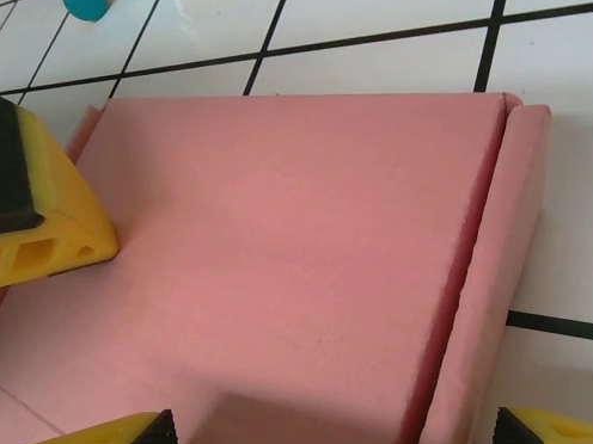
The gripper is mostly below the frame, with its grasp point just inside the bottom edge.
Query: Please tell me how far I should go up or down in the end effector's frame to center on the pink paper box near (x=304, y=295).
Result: 1.0 inches up
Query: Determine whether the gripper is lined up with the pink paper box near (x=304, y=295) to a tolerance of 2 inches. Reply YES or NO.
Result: YES
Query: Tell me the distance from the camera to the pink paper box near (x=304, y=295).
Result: Approximately 3.6 inches
